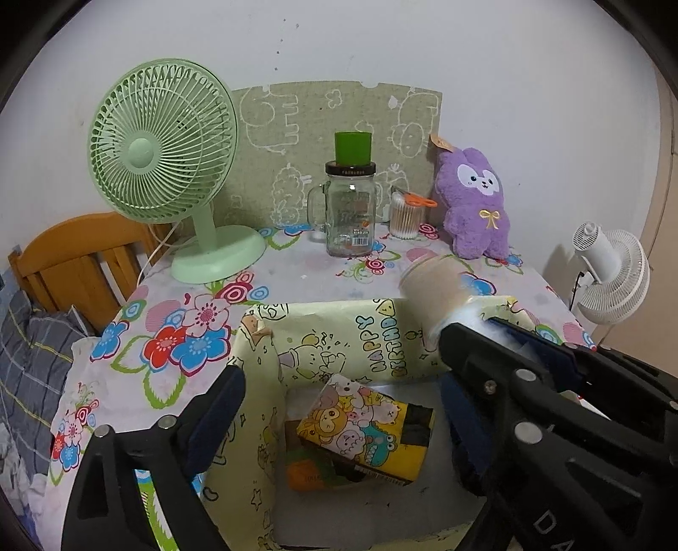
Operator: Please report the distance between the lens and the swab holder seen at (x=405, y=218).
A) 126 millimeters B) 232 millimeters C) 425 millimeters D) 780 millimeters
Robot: C
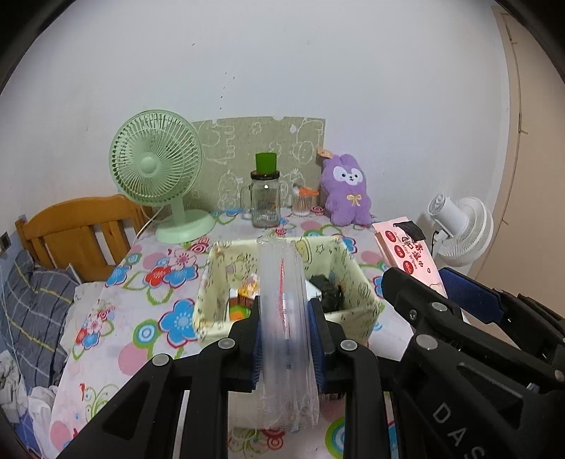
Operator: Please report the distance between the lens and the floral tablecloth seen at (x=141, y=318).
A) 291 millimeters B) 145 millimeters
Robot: A
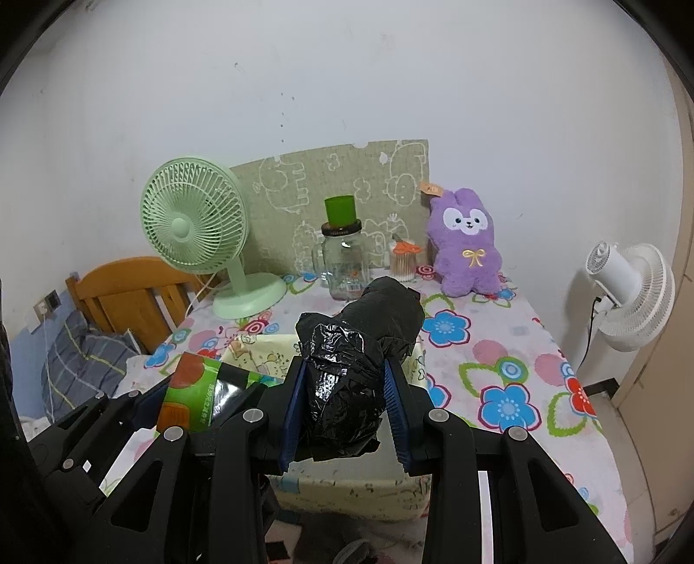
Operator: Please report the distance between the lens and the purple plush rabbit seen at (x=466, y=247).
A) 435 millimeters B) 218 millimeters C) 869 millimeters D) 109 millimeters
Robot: A
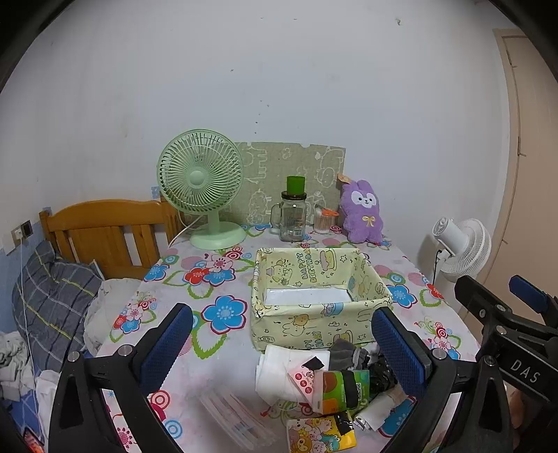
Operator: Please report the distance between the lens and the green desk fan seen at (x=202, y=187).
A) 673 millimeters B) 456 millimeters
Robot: B
